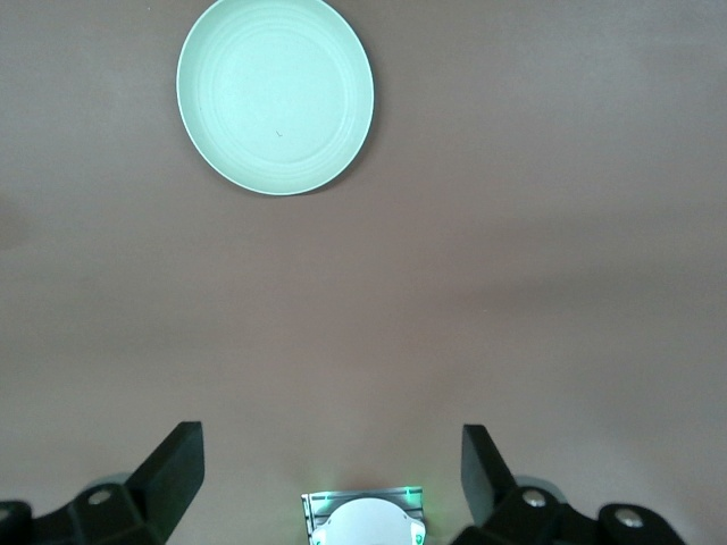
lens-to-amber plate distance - Can't see any amber plate
